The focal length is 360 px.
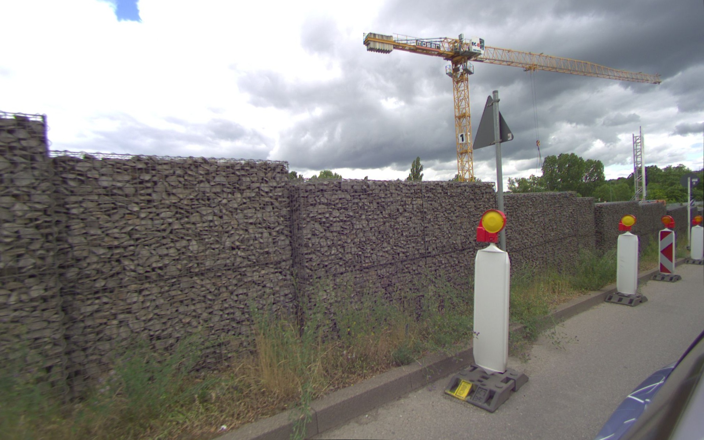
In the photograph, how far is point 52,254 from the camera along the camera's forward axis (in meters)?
2.45

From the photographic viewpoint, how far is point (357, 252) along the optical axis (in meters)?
4.25

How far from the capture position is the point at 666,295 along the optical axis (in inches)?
272

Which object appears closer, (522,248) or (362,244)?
(362,244)

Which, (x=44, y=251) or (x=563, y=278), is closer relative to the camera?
(x=44, y=251)

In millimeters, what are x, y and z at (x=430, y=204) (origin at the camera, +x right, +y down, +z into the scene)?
(1183, -161, 5180)

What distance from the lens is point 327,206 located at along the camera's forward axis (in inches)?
157

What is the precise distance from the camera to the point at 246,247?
141 inches

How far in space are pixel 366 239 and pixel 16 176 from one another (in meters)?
3.17

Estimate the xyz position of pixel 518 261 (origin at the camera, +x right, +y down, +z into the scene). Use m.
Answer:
(3.14, 0.82, 6.67)

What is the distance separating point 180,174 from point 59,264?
3.57ft

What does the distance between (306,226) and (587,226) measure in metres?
8.99

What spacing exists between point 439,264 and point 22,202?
452 centimetres

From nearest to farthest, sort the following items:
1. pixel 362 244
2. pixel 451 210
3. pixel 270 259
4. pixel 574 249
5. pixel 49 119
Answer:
pixel 49 119
pixel 270 259
pixel 362 244
pixel 451 210
pixel 574 249

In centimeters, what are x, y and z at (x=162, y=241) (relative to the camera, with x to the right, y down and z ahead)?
(-157, 21, 310)

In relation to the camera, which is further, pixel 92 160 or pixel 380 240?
pixel 380 240

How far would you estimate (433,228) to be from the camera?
5212 millimetres

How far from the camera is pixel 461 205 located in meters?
5.68

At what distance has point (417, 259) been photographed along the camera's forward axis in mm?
4926

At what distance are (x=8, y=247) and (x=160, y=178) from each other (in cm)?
109

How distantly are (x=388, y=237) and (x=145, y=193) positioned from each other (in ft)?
9.03

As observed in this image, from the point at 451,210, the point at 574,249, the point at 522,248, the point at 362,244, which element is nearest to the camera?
the point at 362,244

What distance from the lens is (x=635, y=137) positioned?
29.5m
